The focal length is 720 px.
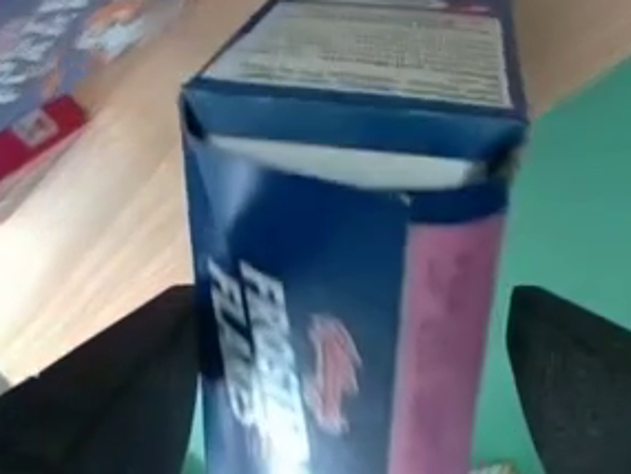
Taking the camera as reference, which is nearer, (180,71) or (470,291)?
(470,291)

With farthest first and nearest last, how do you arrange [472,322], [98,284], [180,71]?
[98,284]
[180,71]
[472,322]

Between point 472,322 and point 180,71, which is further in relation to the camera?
point 180,71

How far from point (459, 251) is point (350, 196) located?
0.55 inches

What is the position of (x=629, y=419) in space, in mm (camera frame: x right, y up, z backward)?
(33, -19, -77)

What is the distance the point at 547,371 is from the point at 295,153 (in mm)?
44

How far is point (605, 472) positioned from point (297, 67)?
59 mm

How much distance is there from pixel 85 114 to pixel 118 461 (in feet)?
0.612

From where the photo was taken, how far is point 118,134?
237 mm

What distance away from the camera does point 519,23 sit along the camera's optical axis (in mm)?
183

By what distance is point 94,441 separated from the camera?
64mm

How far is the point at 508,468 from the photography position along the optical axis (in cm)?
31.9

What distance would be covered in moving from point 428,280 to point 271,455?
3.7 cm

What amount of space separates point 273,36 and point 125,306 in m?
0.200

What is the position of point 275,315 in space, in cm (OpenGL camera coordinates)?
(-0.5, -1.0, -9.2)

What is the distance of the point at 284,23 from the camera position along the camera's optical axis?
10.5 centimetres

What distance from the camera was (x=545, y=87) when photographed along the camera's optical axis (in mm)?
191

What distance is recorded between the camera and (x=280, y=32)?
0.330 ft

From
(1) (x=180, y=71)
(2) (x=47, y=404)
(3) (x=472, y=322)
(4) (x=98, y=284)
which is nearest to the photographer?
(2) (x=47, y=404)

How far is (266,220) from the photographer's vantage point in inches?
3.36

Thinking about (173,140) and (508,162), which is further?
(173,140)

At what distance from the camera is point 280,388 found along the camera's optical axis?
97 mm

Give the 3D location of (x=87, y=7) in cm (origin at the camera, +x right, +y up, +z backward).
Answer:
(-3.8, 3.9, -11.7)
